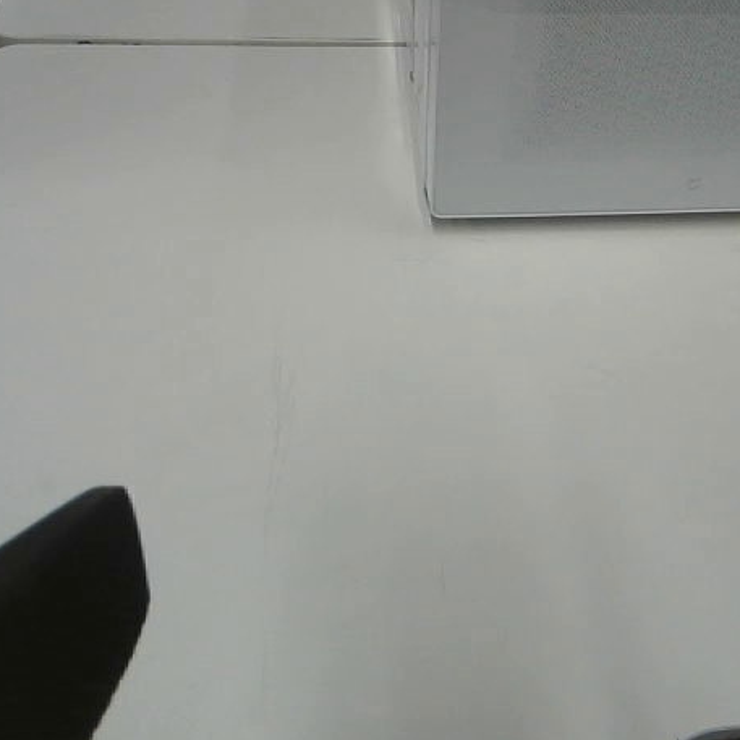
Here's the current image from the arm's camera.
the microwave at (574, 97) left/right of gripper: right
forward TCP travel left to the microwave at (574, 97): 39 centimetres
